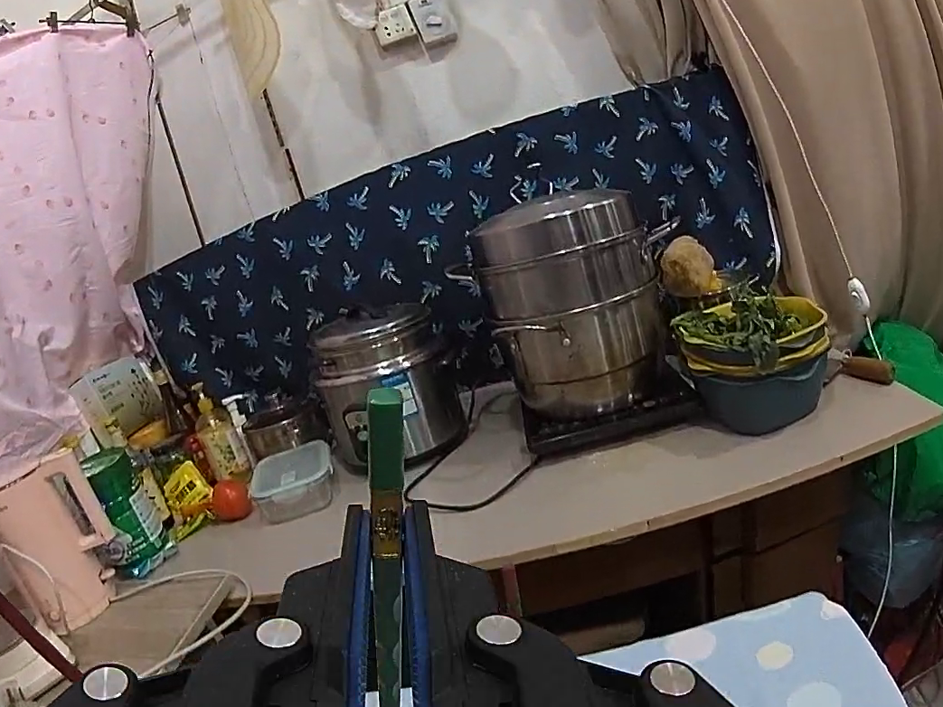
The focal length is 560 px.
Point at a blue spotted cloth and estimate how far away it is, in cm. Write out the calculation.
Position in the image: (231, 314)
Endpoints: (422, 154), (501, 377)
Size in the image = sqrt((501 - 422)^2 + (377 - 154)^2) = 237 px
True size ≈ 51.2 cm
Depth = focal length * true size / size in the image = 560 * 51.2 / 237 = 121.0 cm
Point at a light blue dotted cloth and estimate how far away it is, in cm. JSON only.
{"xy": [793, 664], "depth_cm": 34.2}
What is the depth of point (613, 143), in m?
1.004
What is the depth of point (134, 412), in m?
1.196
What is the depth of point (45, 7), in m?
1.018
